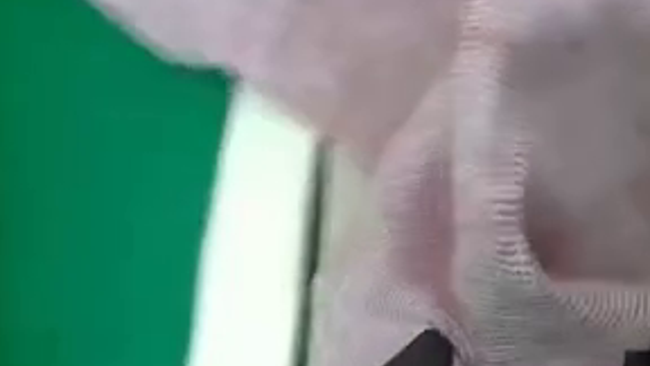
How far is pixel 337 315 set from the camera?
0.150 m

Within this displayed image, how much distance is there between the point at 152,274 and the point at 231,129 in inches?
1.58

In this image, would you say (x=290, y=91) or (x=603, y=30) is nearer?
(x=603, y=30)

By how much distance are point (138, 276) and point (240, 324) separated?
3.0 cm

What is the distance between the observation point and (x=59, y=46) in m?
0.191

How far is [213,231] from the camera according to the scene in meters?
0.170

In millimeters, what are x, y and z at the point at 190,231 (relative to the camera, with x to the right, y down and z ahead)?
(-30, 12, 176)

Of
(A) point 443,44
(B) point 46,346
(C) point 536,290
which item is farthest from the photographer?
(B) point 46,346

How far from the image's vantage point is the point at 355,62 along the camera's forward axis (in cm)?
15.0

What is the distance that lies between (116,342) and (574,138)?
122 mm

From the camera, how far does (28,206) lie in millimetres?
192

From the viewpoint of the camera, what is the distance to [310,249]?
16.0 cm

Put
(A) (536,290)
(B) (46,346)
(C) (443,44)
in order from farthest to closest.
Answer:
(B) (46,346) > (C) (443,44) > (A) (536,290)

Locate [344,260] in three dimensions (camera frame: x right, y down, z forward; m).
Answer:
(0.004, 0.017, 0.155)

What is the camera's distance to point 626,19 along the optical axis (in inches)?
4.32

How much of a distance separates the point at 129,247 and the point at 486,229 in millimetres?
109

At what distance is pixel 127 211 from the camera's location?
0.599ft

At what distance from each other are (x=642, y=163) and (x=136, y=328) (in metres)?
0.123

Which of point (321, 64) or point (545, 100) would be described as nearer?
point (545, 100)

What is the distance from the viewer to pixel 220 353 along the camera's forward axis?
0.552 feet

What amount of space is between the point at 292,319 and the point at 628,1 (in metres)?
0.095

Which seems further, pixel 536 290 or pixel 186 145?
pixel 186 145

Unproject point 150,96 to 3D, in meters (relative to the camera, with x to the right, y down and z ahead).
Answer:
(-0.040, -0.020, 0.182)
